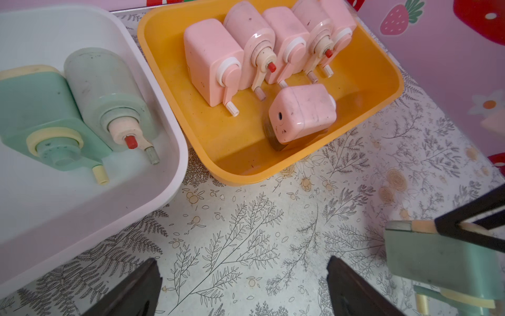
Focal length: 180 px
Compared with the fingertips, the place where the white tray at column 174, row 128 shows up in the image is higher.
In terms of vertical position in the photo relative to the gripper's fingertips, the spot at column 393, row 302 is further down.
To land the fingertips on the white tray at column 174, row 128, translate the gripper 7.1 cm left, 3.8 cm up and 10.8 cm forward.
